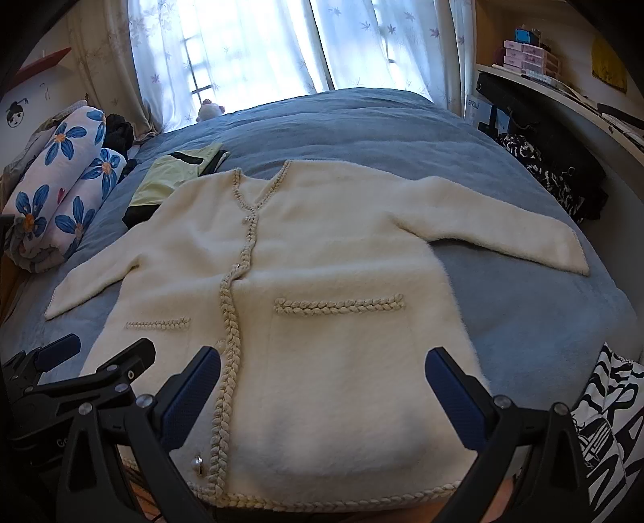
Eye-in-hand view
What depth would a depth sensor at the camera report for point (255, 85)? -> approximately 40.6in
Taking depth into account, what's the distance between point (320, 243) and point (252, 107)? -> approximately 46.4in
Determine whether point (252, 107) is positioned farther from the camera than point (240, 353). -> yes
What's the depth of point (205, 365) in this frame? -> approximately 3.8in
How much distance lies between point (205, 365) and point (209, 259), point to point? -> approximately 11.4in
